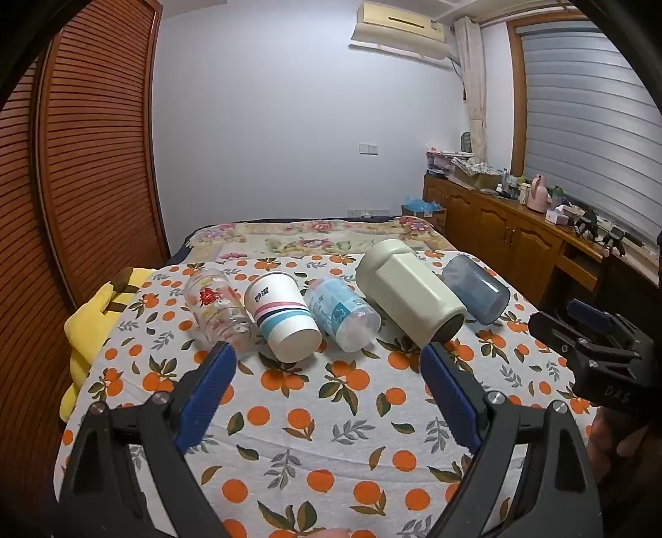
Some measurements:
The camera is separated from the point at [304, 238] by 4.2 ft.
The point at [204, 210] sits 6.8 ft from the camera.
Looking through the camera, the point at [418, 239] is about 4.2 ft away.
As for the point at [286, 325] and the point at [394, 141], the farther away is the point at [394, 141].
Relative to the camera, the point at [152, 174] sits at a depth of 3.1 ft.
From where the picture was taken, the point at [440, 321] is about 0.8 ft away.
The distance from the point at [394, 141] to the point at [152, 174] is 6.4 ft.
